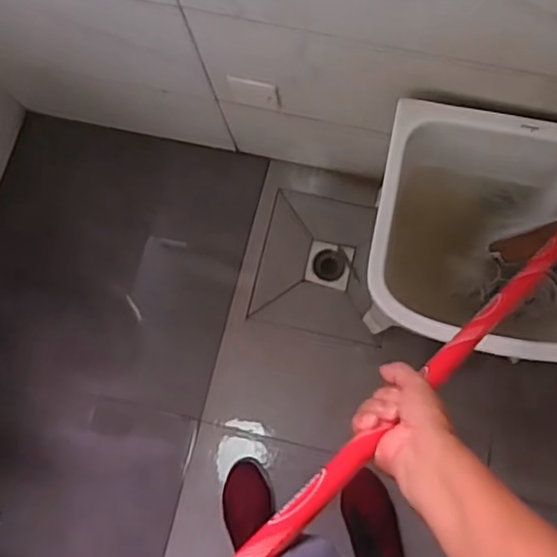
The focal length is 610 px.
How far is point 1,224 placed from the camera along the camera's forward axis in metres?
1.364

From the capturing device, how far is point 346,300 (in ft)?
4.281

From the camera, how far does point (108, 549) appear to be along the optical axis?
122.0 centimetres

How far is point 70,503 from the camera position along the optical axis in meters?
1.259

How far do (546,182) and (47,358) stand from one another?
1.028m

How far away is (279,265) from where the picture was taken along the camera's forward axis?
133.1 cm

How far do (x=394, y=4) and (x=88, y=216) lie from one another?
34.21 inches

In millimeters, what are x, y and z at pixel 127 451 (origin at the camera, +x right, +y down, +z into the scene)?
(-293, 335, 1285)

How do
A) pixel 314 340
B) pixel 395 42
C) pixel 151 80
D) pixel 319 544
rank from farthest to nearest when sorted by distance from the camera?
pixel 314 340
pixel 151 80
pixel 395 42
pixel 319 544

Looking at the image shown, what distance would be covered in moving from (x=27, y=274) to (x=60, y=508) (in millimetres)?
468

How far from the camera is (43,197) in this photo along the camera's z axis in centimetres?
138.0

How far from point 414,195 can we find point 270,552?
644mm

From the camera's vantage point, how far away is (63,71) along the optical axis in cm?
123.1

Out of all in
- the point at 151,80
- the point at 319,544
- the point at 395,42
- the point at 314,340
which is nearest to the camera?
the point at 319,544

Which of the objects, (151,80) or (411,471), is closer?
(411,471)

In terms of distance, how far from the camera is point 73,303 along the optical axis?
1.359 meters

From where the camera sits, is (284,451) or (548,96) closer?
(548,96)

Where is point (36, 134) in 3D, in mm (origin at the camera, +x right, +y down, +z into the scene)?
(-543, -327, 1397)

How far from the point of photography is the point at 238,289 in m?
1.331

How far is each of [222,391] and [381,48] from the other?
2.506 feet

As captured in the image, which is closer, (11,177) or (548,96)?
(548,96)

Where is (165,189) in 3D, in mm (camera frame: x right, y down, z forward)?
(-253, -202, 1384)

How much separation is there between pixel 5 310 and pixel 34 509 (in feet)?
1.287
